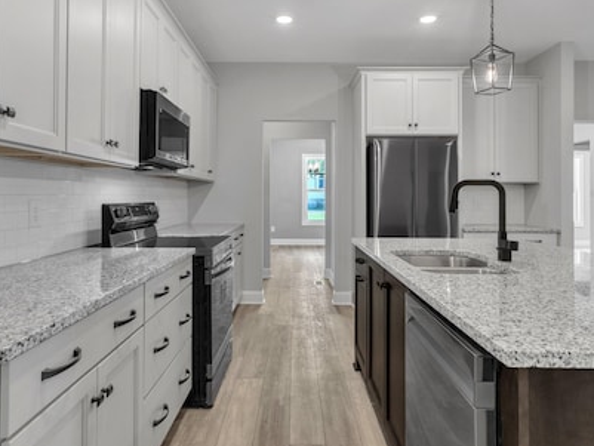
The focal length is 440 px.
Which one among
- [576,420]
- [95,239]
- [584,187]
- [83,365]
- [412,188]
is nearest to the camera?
[576,420]

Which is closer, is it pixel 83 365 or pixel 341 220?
pixel 83 365

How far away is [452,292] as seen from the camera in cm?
128

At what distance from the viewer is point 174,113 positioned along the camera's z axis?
2.81m

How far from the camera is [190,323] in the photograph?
244 centimetres

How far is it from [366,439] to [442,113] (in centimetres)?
318

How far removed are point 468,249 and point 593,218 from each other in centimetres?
507

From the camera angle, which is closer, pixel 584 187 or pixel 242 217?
pixel 242 217

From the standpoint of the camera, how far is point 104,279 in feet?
5.10

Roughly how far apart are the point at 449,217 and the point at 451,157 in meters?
0.58

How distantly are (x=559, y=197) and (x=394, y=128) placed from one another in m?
1.72

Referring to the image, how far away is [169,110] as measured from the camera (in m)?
2.72

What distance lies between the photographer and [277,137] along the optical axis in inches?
264

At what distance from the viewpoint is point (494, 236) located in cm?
448

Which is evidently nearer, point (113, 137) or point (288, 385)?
point (113, 137)

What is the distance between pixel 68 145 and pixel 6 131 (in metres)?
0.39

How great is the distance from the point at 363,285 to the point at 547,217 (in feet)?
9.33

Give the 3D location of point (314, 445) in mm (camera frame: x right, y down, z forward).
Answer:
(84, 1064, 2201)

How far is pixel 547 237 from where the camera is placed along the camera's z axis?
4369 mm

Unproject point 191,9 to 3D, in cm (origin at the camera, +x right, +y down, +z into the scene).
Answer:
(-84, -171, 337)

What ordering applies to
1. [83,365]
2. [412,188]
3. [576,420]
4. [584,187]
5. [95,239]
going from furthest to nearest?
[584,187] → [412,188] → [95,239] → [83,365] → [576,420]

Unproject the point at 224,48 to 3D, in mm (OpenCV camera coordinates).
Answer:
(-734, -1773, 4292)

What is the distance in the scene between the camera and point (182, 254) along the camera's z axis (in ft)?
7.15
